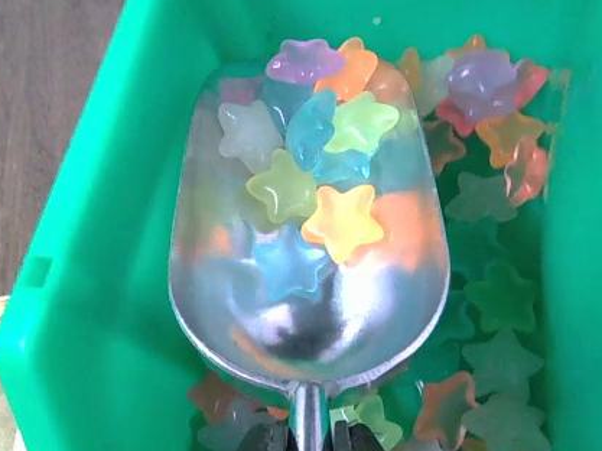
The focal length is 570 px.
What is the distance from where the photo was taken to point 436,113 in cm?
19.1

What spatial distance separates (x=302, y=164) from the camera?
0.129 meters

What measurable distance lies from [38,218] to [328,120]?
0.457 feet

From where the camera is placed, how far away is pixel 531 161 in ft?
0.578

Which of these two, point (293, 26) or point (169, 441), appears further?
point (293, 26)

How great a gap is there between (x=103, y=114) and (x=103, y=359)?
0.177ft

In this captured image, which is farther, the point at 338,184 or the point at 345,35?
the point at 345,35

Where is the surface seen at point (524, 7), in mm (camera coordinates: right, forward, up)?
(67, 171, 65)

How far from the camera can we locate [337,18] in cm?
19.1

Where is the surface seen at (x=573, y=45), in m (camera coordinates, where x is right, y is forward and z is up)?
(0.073, 0.153, 0.048)

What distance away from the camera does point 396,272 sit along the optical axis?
0.371 ft

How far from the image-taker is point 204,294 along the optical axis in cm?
11.2

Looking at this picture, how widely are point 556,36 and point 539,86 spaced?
0.016m

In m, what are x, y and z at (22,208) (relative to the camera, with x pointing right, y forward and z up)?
(-0.111, 0.223, 0.007)

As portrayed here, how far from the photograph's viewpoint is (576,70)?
0.474 feet

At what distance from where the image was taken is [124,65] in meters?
0.132

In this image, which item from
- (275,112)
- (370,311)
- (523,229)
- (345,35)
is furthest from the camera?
(345,35)

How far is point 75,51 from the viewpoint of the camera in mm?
260

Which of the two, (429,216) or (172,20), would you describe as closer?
(429,216)

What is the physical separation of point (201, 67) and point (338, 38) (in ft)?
0.193

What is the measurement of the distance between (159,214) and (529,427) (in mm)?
107

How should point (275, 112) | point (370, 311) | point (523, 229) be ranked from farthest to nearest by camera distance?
point (523, 229)
point (275, 112)
point (370, 311)
